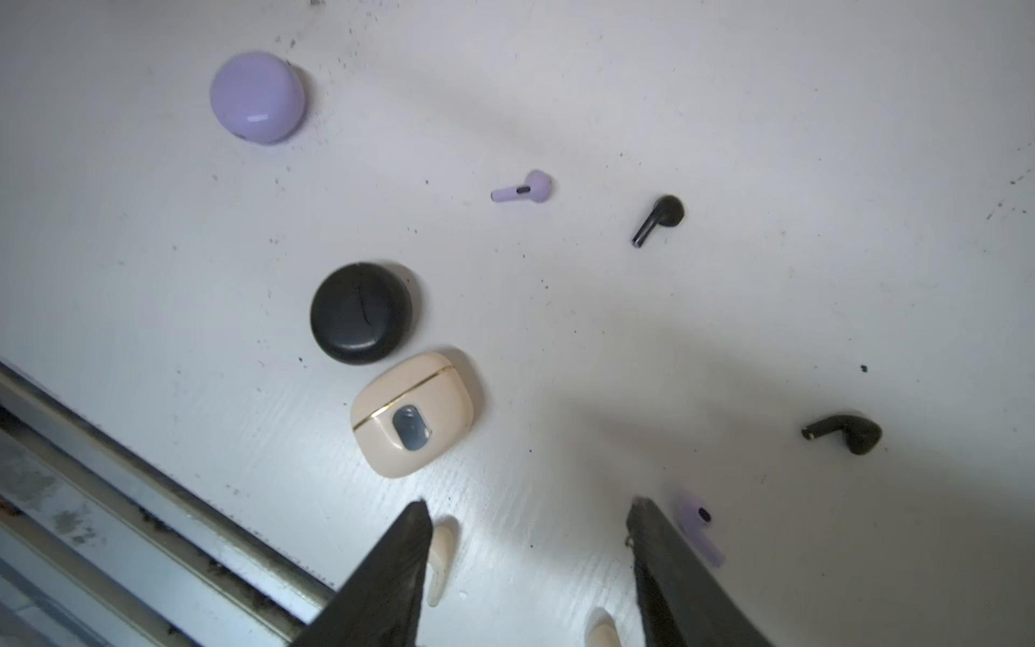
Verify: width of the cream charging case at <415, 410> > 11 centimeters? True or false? false
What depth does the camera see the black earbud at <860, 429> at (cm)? Roughly 17.3 centimeters.
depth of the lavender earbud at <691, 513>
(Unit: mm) 171 millimeters or so.
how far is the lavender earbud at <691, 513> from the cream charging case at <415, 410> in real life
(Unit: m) It comes to 0.137 meters.
